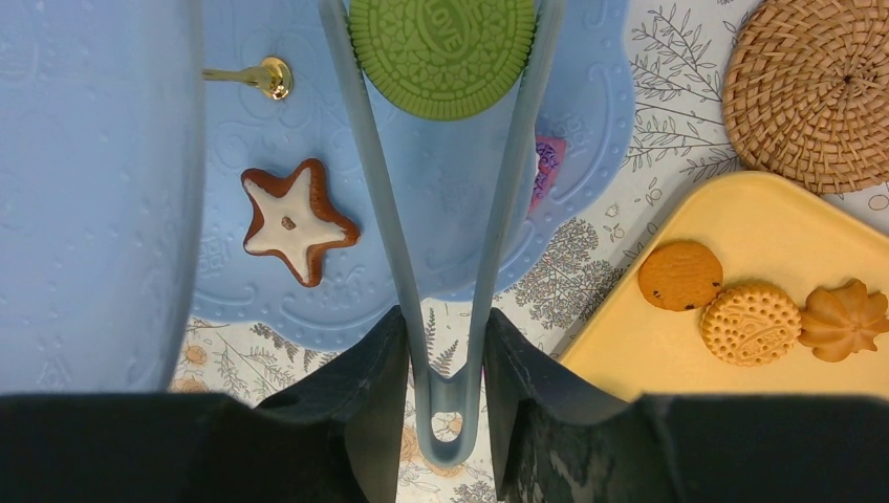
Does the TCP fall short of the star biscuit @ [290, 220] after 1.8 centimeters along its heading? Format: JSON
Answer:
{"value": true}
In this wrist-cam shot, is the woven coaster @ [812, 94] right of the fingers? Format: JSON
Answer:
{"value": true}
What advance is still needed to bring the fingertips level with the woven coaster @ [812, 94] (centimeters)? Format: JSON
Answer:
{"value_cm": 11.2}
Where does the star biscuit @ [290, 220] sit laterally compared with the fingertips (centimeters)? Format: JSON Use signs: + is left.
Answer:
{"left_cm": 5.8}
